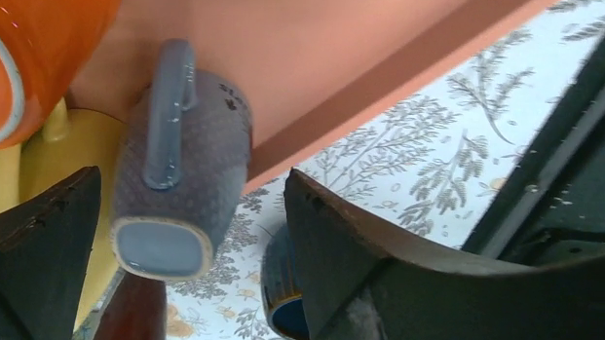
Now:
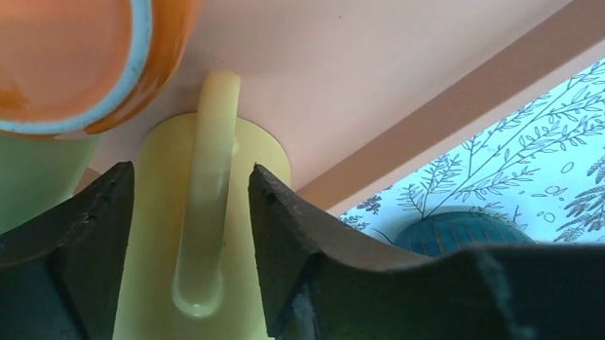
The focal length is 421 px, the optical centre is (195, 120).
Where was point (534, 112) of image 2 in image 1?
[366, 144]
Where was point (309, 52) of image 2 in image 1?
hidden
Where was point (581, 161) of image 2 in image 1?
[404, 183]
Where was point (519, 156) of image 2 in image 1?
[360, 176]
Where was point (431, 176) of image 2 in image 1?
hidden
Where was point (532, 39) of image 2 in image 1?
[342, 96]
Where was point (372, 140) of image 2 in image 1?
hidden
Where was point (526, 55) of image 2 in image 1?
[336, 107]
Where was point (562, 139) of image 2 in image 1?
[389, 166]
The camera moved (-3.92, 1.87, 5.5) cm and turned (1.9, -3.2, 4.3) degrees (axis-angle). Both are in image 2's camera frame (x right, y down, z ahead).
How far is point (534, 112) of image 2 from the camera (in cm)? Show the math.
Same point in image 1: (366, 144)
Lens distortion: small
Without the rotation = (366, 144) rotated by (-1.9, 3.2, -4.3) degrees = (396, 145)
Shift in x = 396 - 534 = -138 px
Pixels from centre = 396 - 195 = 201 px
Depth = (focal length * move right - pixels from centre * move ahead) / shift = (421 * (-3.92) - 201 * 5.5) / (-138) = (-1650.32 - 1105.5) / (-138) = -2755.82 / (-138) = 20.0 cm
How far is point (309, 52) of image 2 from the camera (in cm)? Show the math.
Same point in image 1: hidden, so can't triangulate
Depth by eye: about 17.4 cm
